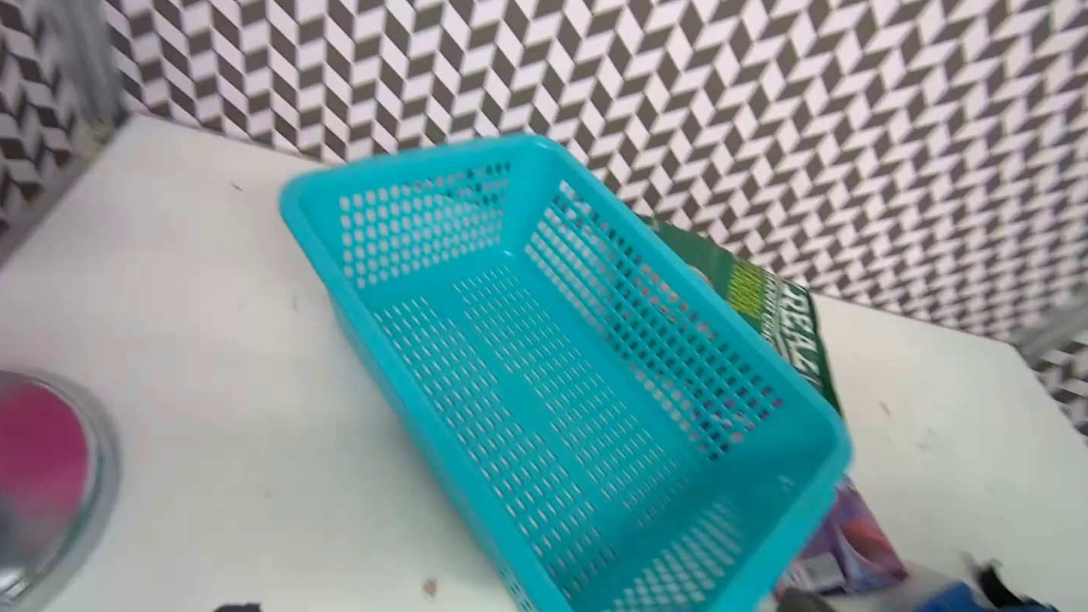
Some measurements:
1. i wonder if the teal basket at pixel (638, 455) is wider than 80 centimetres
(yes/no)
No
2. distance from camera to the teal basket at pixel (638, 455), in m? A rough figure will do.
0.43 metres
